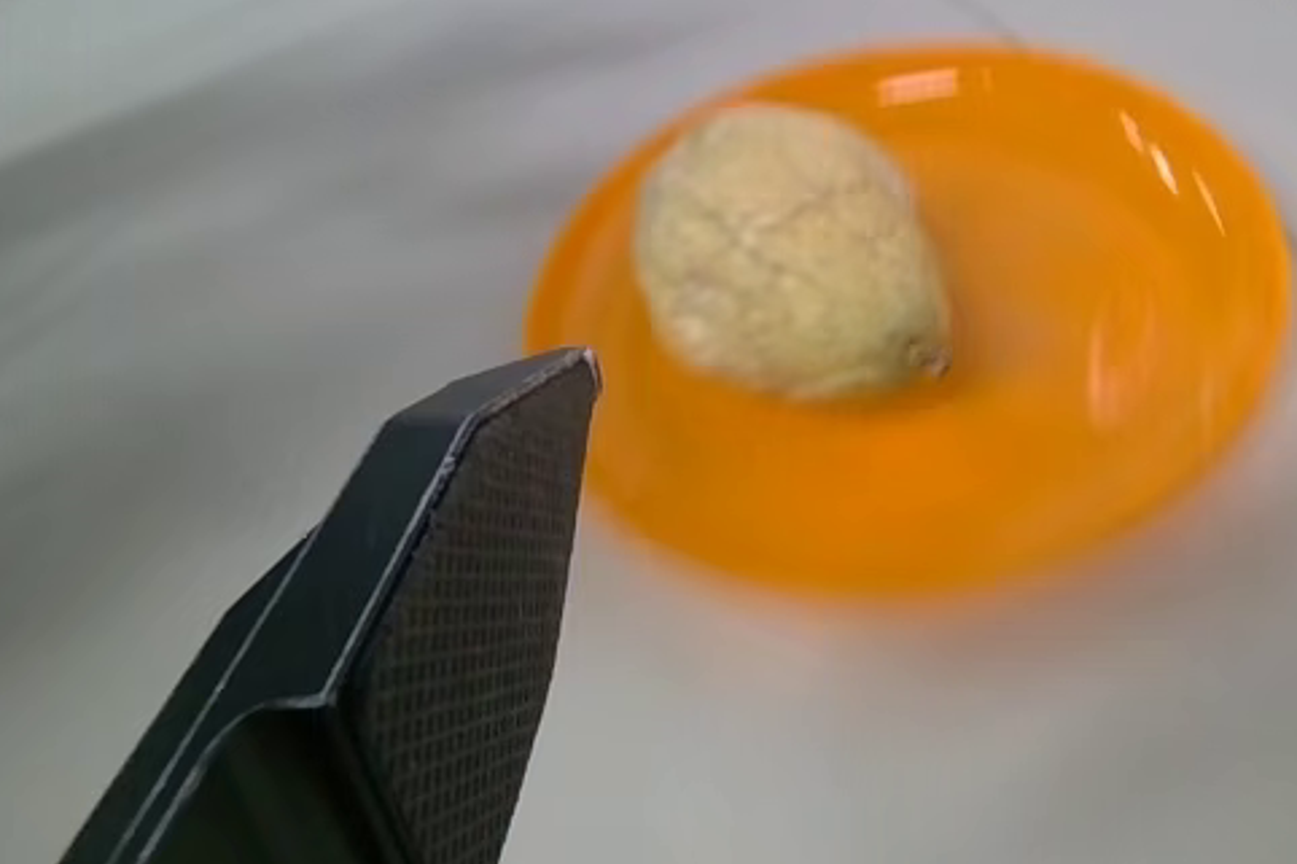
Q1. How wide is the pale yellow fruit where the fingers would close on it (meters)? No need to be exact.
A1. 0.07 metres.

Q2. From this vantage point, how far off is the pale yellow fruit (meters)? No need to be exact.
A2. 0.25 metres.

